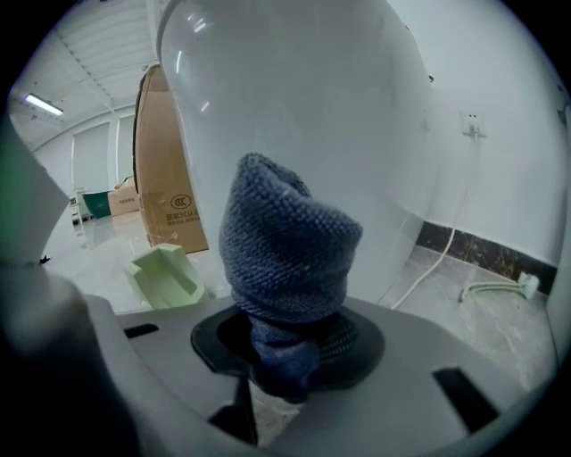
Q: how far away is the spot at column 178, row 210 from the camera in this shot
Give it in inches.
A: About 13.2 in.
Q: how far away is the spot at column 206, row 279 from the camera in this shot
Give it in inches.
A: About 12.2 in.
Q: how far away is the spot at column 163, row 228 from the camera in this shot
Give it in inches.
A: About 12.6 in.
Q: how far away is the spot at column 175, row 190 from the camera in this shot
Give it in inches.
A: About 12.5 in.
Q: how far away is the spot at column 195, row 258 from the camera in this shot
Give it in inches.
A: About 14.4 in.
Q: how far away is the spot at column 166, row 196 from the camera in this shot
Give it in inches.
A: About 12.1 in.
